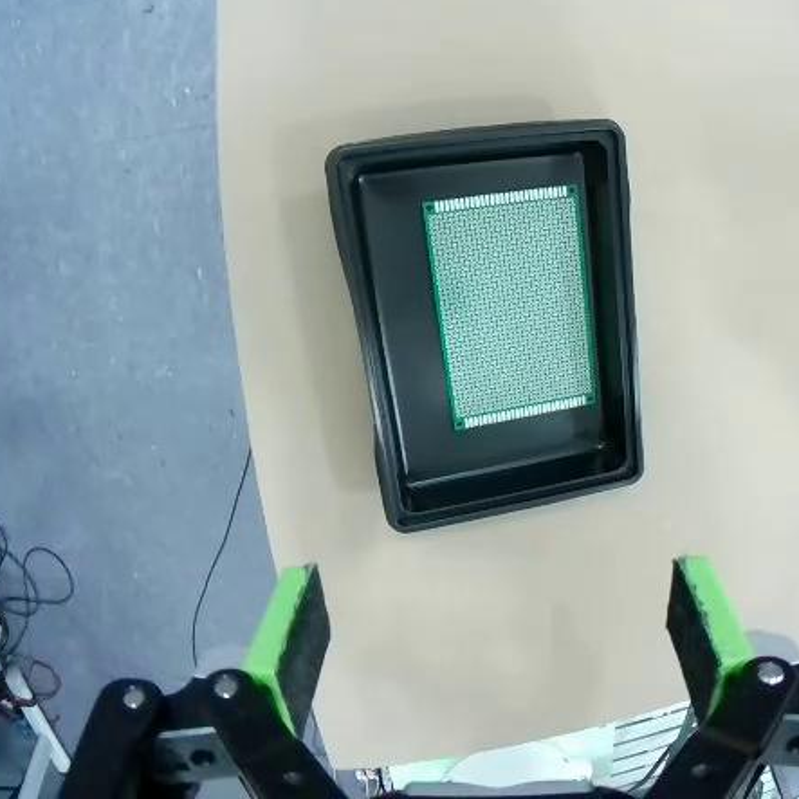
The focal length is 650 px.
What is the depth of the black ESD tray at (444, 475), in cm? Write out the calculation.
Actual size: about 13.2 cm
Opposite edges: (361, 341), (631, 297)
Size in the image = sqrt((631 - 361)^2 + (341 - 297)^2) = 274 px
Distance = focal length * actual size / size in the image = 650 * 13.2 / 274 = 31.3 cm
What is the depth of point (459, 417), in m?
0.34
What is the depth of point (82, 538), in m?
1.16
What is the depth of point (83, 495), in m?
1.14
